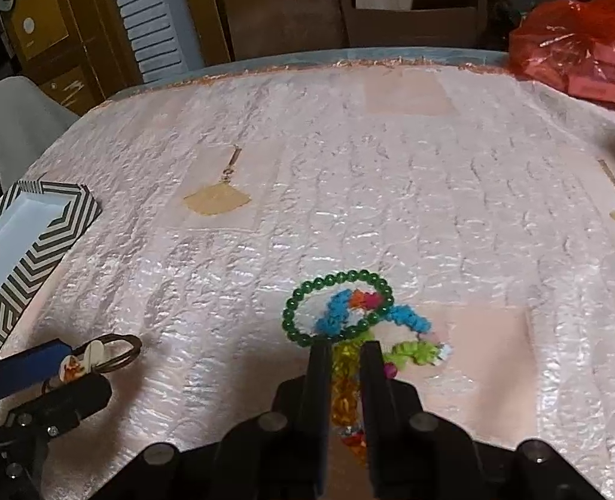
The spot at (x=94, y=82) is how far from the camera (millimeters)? About 1048 mm.
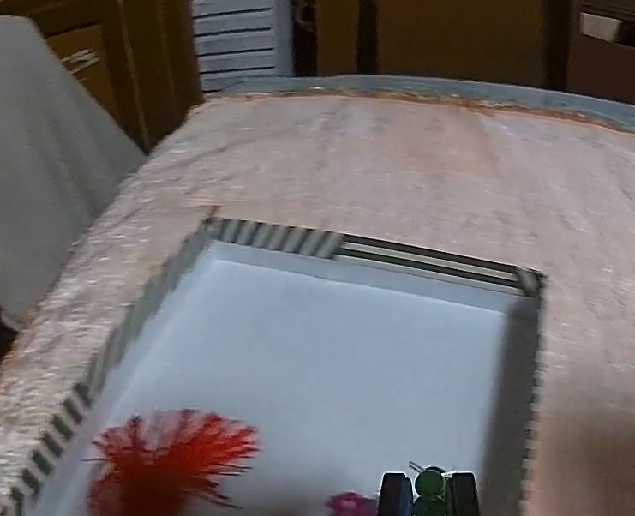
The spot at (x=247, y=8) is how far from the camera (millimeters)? About 1049 mm.
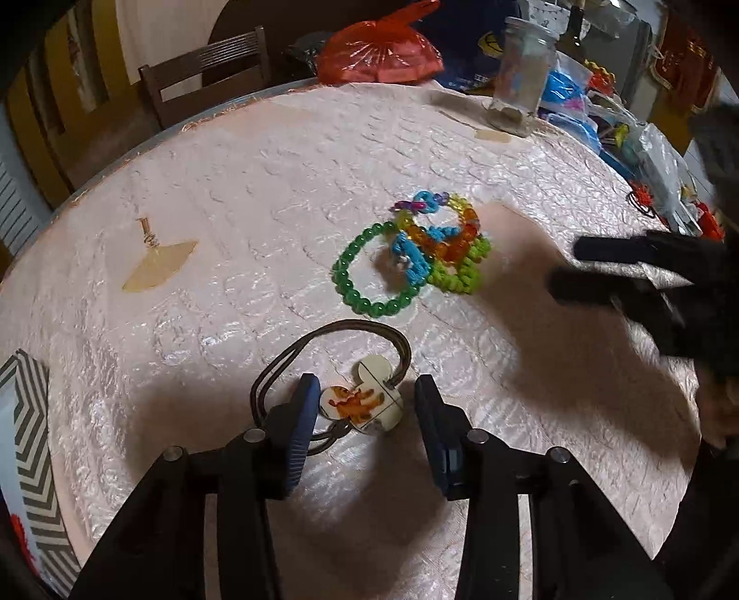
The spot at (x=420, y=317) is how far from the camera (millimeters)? About 146 mm.
